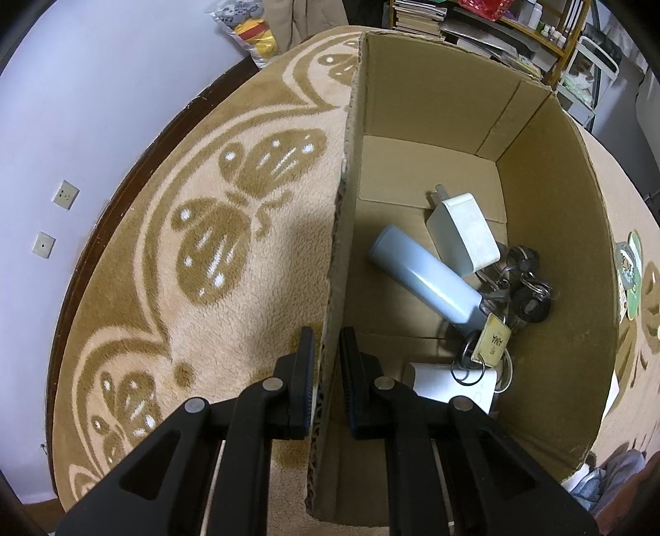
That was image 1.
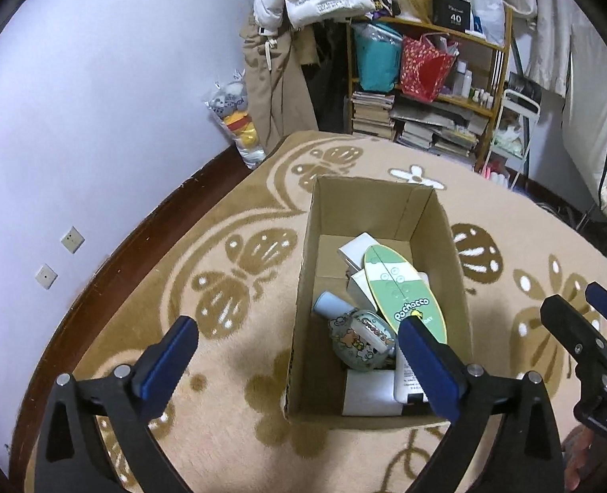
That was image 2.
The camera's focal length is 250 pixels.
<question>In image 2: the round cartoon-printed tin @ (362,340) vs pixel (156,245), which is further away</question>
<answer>pixel (156,245)</answer>
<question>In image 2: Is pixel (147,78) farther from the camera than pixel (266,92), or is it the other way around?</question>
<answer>pixel (266,92)</answer>
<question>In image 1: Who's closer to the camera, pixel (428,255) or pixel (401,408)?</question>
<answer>pixel (401,408)</answer>
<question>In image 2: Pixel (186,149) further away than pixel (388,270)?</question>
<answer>yes</answer>
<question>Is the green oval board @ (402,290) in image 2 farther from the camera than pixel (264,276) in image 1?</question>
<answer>yes</answer>
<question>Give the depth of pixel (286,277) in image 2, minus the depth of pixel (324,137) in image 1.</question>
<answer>10.6 centimeters</answer>
